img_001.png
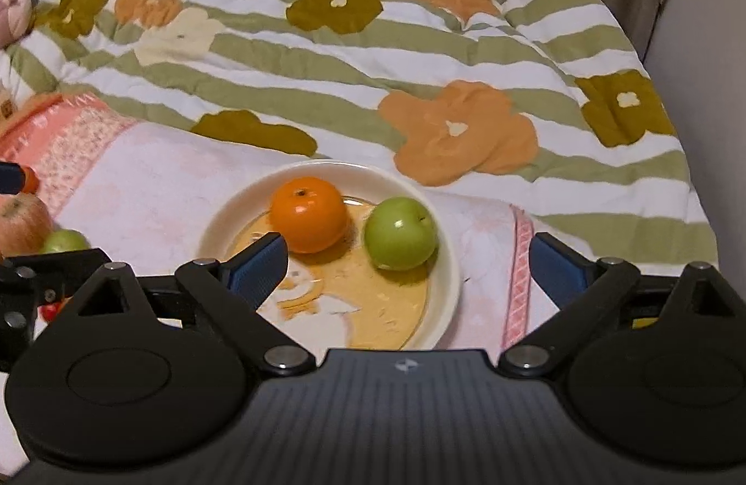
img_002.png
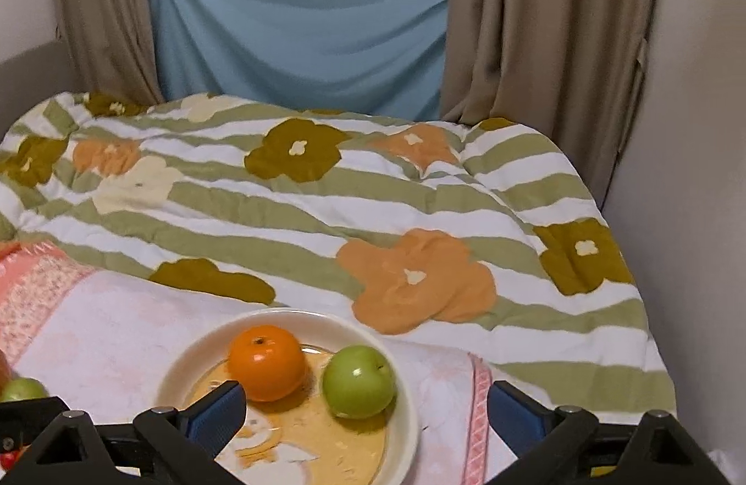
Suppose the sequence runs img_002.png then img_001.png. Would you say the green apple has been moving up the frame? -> Yes.
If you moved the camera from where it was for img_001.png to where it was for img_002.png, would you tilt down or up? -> Up.
